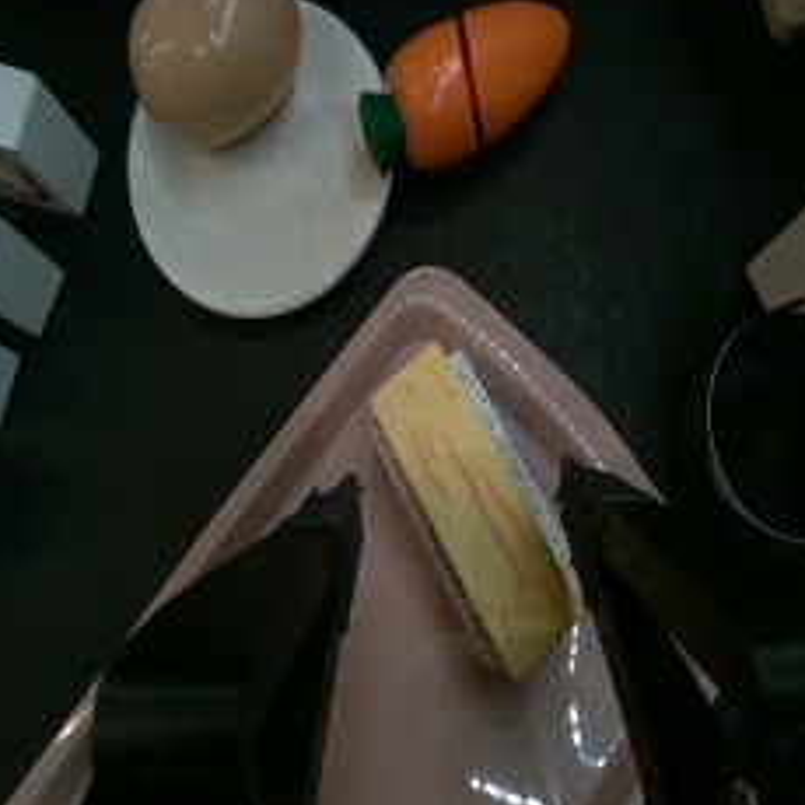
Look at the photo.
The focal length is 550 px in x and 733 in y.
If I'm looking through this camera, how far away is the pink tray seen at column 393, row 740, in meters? Approx. 0.186 m.
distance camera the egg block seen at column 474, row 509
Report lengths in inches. Approx. 6.4 in.
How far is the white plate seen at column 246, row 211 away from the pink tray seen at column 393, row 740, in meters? Approx. 0.155 m.
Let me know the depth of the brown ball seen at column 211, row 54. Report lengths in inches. Approx. 7.0 in.
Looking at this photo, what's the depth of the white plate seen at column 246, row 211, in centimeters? Approx. 20.9 cm.
